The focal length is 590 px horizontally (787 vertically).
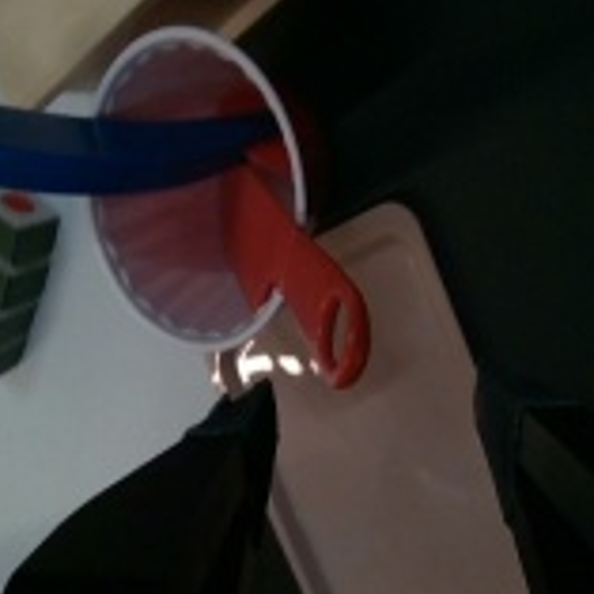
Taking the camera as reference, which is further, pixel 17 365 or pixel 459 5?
pixel 17 365

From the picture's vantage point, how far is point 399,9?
31.5 cm

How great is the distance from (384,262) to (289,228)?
0.11 m

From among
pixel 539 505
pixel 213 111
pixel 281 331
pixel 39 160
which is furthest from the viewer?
pixel 281 331

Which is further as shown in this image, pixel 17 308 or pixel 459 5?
pixel 17 308

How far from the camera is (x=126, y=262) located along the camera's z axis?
0.900 ft

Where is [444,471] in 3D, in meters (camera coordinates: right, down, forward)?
(0.088, 0.078, 0.344)

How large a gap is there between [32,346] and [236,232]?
0.638ft

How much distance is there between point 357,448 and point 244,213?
13.7cm

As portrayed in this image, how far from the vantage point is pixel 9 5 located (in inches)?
10.18

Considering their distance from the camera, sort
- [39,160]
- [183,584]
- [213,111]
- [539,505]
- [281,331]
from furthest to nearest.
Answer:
[281,331], [213,111], [39,160], [539,505], [183,584]

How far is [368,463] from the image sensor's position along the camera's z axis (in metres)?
0.36

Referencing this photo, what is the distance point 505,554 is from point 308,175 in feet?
0.68

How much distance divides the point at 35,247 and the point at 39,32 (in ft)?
0.48

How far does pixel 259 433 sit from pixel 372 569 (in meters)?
0.27

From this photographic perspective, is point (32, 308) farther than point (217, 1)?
Yes

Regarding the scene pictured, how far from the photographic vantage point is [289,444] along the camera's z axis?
1.233ft

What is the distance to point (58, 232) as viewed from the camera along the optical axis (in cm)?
39.3

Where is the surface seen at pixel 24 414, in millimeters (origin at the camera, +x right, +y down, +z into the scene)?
(-188, 61, 423)

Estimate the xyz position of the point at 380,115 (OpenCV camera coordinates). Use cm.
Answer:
(4.6, -7.5, 32.7)

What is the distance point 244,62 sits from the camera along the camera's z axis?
23.4 centimetres

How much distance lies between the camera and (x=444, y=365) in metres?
0.33

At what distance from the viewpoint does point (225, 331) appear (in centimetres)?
26.7
